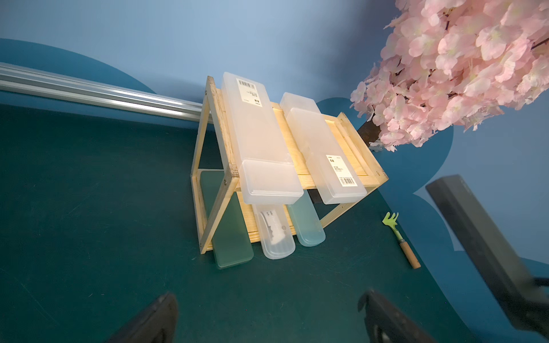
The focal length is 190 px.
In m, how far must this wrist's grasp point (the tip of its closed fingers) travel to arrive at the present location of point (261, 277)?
0.316

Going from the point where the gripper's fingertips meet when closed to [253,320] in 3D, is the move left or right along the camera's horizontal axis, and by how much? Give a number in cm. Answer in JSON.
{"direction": "left", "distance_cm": 3.3}

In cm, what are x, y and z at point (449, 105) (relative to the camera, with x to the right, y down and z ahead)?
(28.9, -11.5, 31.3)

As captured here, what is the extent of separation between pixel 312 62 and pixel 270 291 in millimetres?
526

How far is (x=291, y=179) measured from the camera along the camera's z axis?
22.0 centimetres

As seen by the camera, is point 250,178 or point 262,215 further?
point 262,215

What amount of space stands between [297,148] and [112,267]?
33.4 centimetres

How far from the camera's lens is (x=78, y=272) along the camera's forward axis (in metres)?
0.278

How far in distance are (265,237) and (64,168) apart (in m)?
0.379

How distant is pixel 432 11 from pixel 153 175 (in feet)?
1.691

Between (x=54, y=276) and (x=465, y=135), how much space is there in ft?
3.232

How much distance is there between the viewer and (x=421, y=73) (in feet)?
1.031

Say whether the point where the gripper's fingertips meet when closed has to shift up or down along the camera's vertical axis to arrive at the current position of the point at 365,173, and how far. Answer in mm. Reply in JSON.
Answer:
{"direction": "up", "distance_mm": 61}

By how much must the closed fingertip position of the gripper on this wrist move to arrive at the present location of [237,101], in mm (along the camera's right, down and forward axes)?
(-45, -145, 154)

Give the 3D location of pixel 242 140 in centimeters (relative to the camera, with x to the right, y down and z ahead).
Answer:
(-3.4, -4.2, 21.7)

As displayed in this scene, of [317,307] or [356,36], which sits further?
[356,36]

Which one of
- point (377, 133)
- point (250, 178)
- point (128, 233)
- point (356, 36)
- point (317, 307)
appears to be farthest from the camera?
point (356, 36)

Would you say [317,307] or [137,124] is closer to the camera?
[317,307]

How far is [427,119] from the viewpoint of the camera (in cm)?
35.4

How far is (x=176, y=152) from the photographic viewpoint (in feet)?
1.472

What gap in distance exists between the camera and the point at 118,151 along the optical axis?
15.53 inches

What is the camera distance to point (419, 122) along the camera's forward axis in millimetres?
359

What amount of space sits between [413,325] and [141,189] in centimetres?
43.4

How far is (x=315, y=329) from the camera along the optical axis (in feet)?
1.226

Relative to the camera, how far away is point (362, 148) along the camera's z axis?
38.4cm

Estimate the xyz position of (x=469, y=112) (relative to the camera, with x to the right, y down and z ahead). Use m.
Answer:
(0.315, -0.101, 0.305)

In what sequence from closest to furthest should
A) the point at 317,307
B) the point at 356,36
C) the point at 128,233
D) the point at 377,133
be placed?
1. the point at 128,233
2. the point at 317,307
3. the point at 377,133
4. the point at 356,36
